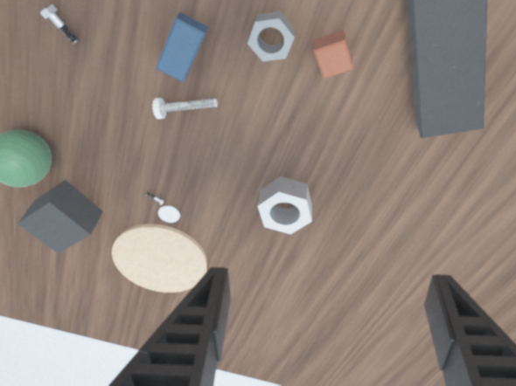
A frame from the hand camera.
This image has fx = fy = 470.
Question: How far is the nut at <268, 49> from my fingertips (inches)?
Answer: about 7.7 inches

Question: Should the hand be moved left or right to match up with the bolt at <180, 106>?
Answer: left

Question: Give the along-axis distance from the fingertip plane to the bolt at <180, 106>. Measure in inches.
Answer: about 7.6 inches

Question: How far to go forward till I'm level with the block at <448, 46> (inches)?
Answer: about 6.9 inches

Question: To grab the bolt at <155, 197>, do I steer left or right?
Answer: left

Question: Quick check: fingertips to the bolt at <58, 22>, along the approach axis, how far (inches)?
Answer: about 7.7 inches

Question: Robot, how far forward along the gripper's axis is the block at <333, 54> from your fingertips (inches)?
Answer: about 7.1 inches

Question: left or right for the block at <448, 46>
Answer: right

